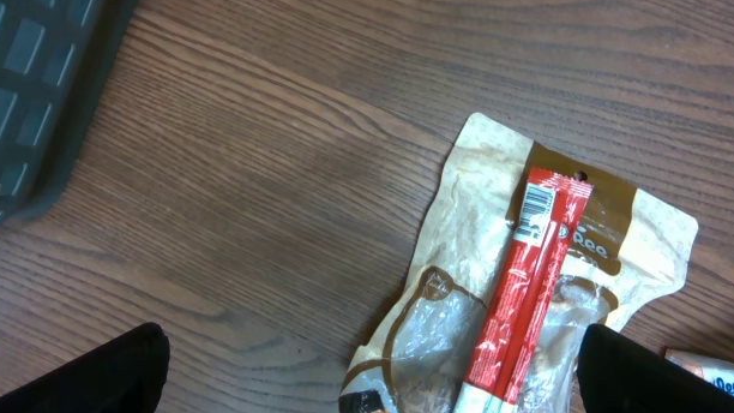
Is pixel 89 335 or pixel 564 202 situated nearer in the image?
pixel 564 202

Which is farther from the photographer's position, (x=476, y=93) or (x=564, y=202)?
(x=476, y=93)

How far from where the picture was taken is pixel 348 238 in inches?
10.15

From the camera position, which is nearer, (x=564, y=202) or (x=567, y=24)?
(x=564, y=202)

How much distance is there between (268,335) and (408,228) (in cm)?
11.8

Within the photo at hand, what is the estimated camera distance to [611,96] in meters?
0.249

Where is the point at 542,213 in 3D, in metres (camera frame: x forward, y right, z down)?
(0.213, 0.097, 0.004)

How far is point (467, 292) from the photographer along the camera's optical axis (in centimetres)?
23.1

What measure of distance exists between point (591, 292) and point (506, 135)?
0.106 metres

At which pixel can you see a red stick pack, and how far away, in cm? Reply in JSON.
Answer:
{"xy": [523, 305], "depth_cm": 21.1}

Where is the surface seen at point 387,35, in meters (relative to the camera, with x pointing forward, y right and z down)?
(0.258, 0.014, -0.113)

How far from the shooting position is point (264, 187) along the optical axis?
262 mm

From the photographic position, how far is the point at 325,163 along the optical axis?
10.22 inches

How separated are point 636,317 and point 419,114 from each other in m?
0.190

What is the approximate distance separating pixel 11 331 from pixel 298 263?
21.4 cm

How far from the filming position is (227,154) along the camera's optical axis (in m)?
0.264

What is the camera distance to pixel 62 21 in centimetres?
21.1

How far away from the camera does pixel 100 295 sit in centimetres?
27.0
